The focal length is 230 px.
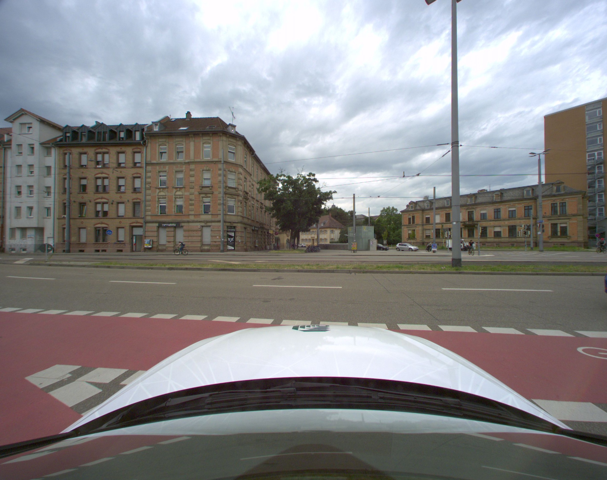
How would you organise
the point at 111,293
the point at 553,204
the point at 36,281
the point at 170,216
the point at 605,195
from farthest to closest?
the point at 605,195 > the point at 553,204 > the point at 170,216 > the point at 36,281 > the point at 111,293

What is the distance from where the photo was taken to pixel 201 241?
2916cm

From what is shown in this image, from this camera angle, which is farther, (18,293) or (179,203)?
(179,203)

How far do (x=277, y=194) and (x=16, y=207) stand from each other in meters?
35.1

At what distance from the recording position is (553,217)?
4610 cm

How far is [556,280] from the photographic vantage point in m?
8.04

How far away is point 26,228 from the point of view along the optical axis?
101 ft

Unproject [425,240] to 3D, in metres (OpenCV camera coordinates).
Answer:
(33.94, 0.43, 65.61)

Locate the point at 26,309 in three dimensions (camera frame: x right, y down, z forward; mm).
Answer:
(-6710, 1656, 5413)

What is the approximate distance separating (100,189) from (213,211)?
15655 mm

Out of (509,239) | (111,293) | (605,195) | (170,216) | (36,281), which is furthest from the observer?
(605,195)

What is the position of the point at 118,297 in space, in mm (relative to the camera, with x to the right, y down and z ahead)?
(-5362, 1626, 6421)

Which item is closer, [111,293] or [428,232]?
[111,293]

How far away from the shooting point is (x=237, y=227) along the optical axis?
99.4 feet

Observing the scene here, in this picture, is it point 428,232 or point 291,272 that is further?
point 428,232

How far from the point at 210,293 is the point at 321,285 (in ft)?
11.1

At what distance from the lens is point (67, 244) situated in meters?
29.3

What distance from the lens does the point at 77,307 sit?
541 cm

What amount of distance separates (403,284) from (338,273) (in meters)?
3.05

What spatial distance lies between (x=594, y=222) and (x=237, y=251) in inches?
3540

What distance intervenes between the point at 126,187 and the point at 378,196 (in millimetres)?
31876

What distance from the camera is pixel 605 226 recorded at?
5716 centimetres

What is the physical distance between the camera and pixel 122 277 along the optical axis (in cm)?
970
